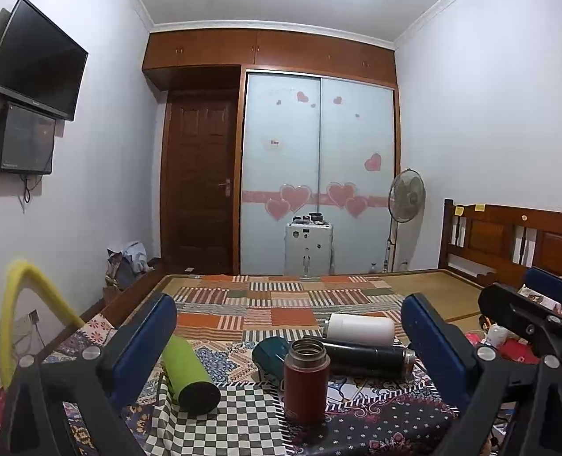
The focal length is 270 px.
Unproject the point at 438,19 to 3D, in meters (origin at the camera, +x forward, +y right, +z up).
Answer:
(1.448, 1.294, 1.718)

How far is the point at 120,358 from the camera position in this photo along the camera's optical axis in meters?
0.069

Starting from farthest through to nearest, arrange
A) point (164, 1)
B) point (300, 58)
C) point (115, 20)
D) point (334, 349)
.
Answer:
point (300, 58)
point (164, 1)
point (115, 20)
point (334, 349)

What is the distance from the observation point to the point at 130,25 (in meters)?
1.565

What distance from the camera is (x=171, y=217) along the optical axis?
291.2cm

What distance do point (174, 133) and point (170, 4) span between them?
1.480 m

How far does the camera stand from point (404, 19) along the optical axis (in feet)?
5.748

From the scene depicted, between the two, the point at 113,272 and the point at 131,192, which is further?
the point at 131,192

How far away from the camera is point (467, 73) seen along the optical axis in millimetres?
1320

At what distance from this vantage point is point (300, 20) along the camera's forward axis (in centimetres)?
205.4

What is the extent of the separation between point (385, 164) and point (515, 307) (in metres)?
2.607

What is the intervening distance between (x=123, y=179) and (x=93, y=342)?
1855 mm

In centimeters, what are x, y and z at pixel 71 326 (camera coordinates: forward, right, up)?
(113.9, -120.3, -57.7)

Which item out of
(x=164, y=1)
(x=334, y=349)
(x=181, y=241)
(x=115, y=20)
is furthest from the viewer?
(x=181, y=241)

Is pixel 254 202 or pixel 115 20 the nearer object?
pixel 115 20

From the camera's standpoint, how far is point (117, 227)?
199.2 cm

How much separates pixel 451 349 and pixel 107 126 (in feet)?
7.381

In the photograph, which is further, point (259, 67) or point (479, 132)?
point (259, 67)

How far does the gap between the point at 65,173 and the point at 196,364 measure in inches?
59.45

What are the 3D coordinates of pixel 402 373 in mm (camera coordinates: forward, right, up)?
(382, 203, -251)

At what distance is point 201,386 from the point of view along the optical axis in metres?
0.324

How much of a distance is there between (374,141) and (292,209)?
3.396ft

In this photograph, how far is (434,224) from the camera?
75.29 inches
